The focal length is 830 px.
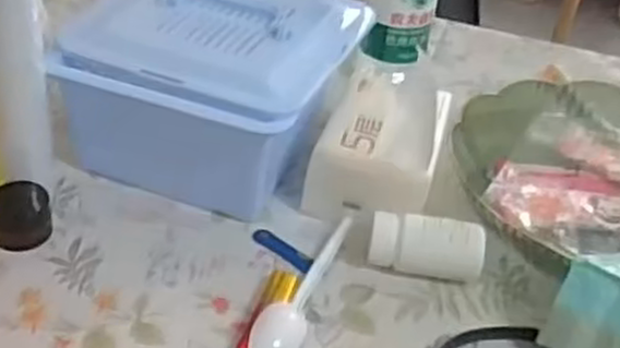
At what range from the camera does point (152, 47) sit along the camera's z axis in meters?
0.64

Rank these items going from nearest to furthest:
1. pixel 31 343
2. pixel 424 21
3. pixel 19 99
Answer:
1. pixel 31 343
2. pixel 19 99
3. pixel 424 21

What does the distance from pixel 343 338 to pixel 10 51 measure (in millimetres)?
301

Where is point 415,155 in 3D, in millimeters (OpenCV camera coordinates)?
(76, -14, 623)

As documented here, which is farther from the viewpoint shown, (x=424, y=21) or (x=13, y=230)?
(x=424, y=21)

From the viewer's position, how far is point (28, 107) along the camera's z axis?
58.8cm

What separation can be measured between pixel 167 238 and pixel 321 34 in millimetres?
202

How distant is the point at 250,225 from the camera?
2.116ft

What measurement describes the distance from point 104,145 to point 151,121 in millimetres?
43

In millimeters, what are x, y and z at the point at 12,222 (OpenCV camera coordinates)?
(-214, 35, 582)

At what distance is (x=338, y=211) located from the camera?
2.135 feet

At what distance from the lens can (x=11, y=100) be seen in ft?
1.90

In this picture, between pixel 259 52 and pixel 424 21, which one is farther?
pixel 424 21

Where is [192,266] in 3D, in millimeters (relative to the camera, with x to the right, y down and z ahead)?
(-85, 67, 597)

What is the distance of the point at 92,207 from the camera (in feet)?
2.08

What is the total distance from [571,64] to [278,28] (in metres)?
0.37

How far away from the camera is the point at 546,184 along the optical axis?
70.0 cm

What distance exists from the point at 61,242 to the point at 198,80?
15.8 centimetres

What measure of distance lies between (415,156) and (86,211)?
0.25 m

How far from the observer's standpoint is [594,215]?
26.73 inches

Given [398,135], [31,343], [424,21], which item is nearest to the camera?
[31,343]

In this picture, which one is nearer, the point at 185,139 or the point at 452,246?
the point at 452,246

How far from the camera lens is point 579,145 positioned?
737 millimetres
